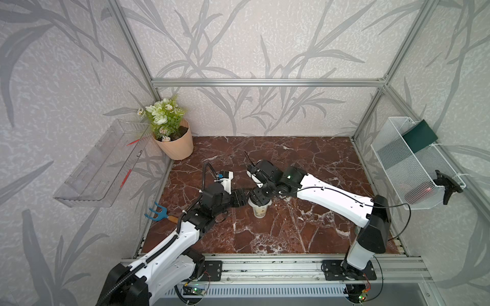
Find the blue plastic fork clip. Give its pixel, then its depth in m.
(162, 215), 0.902 m
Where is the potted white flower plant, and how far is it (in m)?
(172, 131), 1.042 m
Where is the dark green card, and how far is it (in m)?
(420, 136), 0.739 m
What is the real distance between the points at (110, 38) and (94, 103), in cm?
27.9
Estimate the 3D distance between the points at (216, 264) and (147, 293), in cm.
38.6
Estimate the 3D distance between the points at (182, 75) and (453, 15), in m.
1.109
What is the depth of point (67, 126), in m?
0.566
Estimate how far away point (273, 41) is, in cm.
83.6
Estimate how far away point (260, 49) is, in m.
0.862
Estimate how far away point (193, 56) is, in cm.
88.2
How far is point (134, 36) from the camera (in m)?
0.807
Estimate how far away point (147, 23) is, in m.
0.772
